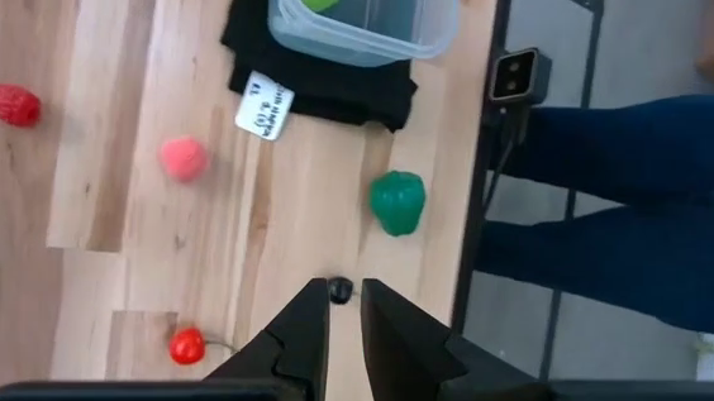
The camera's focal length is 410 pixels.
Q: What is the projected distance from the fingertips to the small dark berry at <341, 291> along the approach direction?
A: I'd say 8.4in.
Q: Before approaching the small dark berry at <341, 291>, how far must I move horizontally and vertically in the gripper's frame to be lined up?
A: You'd move 0.5in to the right and 4.5in down.
